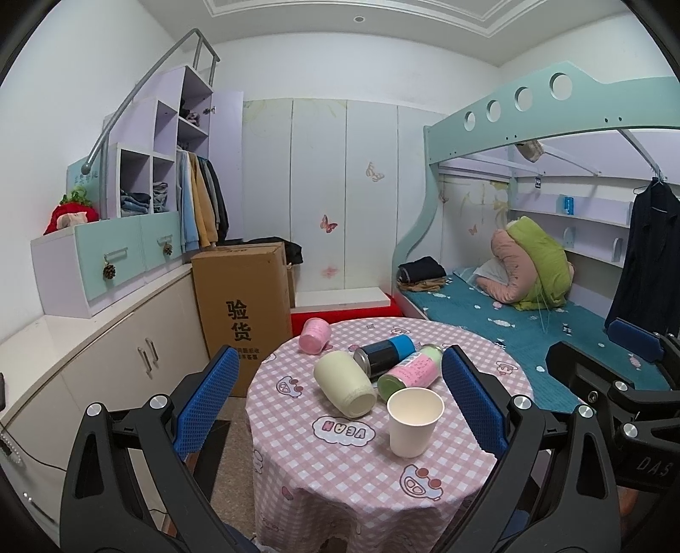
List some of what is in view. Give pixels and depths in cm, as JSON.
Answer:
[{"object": "tall cardboard box", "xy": [242, 314], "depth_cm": 119.7}, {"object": "cream cup", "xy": [345, 384], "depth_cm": 37.3}, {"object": "black-and-blue can", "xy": [385, 351], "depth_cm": 47.1}, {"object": "pink-and-green can", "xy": [410, 371], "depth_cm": 39.3}, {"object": "small round table", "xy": [340, 481], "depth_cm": 25.5}, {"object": "pink cup", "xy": [315, 336], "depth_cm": 56.0}]

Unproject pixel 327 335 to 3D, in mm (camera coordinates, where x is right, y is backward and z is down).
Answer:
(-32, -590, 143)

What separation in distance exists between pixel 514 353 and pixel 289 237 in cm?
158.4

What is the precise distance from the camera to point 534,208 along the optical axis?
1678mm

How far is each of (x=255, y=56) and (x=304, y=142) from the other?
0.912 m

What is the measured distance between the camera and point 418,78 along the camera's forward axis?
5.423 ft

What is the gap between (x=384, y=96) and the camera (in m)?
1.670

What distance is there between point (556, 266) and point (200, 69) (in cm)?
294.9

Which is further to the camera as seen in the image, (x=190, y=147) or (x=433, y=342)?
(x=190, y=147)

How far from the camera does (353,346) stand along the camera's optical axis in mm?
599

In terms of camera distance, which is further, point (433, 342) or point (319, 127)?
point (319, 127)

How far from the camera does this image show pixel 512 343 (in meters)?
1.012

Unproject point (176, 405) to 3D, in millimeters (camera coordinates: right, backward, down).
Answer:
(-55, -66, 44)

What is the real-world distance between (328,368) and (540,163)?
2.258 metres

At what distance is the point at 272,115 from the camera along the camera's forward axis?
159.7 cm

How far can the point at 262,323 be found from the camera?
122.2 centimetres

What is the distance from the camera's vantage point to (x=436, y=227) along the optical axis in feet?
6.417

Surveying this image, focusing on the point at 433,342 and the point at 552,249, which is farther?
the point at 552,249
